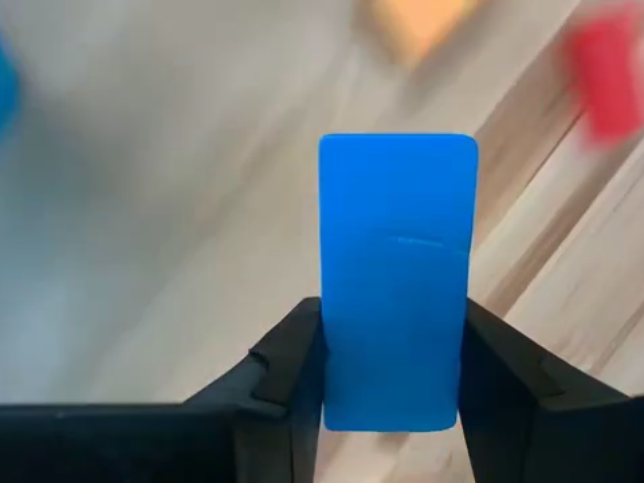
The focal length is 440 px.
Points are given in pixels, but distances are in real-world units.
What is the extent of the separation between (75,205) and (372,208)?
0.12 metres

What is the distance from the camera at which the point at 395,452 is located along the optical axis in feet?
0.74

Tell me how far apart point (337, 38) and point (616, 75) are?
13.9 centimetres

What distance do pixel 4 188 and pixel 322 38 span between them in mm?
122

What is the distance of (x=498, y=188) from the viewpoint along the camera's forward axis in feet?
0.68

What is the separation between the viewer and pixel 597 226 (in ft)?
0.78

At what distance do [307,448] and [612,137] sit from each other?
22.0cm

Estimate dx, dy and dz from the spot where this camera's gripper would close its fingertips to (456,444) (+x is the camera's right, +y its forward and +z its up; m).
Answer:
(0.060, 0.133, -0.096)

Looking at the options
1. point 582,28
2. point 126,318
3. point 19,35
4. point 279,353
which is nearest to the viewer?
point 279,353

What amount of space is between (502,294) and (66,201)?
20.1cm

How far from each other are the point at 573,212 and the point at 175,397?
0.716 feet

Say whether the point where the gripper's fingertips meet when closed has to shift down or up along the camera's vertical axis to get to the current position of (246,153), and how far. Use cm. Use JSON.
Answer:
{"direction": "up", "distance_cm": 5.3}

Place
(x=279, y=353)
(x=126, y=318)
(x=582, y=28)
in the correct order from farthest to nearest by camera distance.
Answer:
(x=582, y=28), (x=126, y=318), (x=279, y=353)

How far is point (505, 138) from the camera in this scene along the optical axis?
8.01 inches

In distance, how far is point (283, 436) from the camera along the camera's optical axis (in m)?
0.06

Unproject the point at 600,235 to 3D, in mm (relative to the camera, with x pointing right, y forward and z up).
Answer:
(160, 239, 3)

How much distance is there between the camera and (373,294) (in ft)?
0.29

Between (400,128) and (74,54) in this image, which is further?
(400,128)

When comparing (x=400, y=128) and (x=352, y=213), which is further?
(x=400, y=128)

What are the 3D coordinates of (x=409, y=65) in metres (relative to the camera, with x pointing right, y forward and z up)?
(0.037, 0.180, 0.074)

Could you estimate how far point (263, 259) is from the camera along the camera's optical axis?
0.18 metres

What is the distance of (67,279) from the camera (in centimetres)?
15.8

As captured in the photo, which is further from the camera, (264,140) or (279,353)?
(264,140)

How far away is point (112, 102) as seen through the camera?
0.15 m

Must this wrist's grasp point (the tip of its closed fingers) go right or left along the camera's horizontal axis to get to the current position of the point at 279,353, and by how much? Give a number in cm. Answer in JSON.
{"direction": "left", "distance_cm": 2.4}

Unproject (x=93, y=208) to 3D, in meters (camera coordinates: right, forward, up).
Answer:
(-0.079, 0.155, 0.011)

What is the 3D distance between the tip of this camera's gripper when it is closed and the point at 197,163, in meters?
0.10
